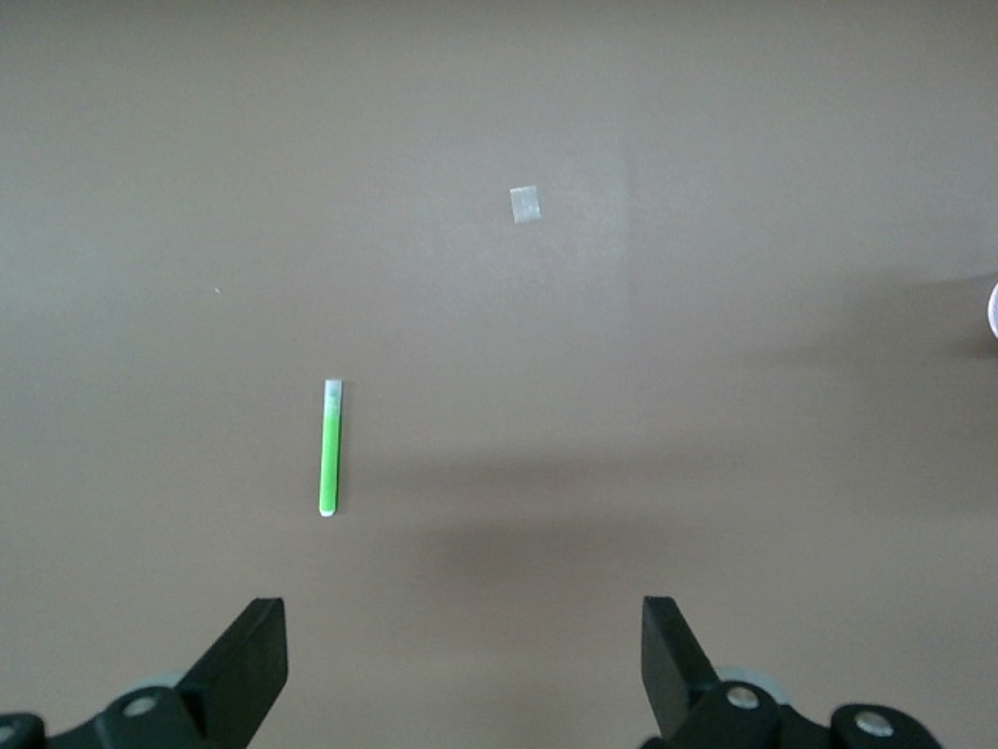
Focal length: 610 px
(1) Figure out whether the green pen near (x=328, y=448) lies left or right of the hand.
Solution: Left
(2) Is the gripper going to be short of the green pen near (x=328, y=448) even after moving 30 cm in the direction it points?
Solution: Yes
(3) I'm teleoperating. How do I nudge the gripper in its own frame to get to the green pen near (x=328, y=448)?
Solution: Left: 15.9 cm, down: 3.8 cm, forward: 41.2 cm
